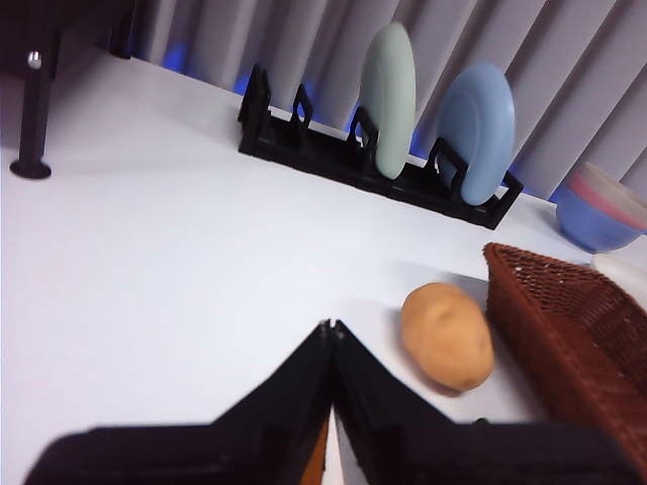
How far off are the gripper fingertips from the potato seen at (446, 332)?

Looks like 0.217 m.

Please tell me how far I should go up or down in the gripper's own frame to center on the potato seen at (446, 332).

Go 0.104 m down.

